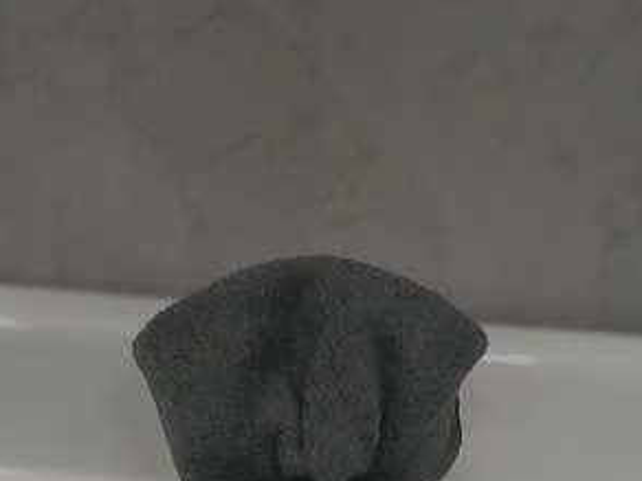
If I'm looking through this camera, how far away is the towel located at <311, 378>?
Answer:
18.8 cm
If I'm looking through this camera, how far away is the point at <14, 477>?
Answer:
32.0 cm
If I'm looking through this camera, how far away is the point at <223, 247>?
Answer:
31.8 cm
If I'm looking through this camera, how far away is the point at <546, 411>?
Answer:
32.2 cm
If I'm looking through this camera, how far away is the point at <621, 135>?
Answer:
30.7 cm
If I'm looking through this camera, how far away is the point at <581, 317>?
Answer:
34.5 cm
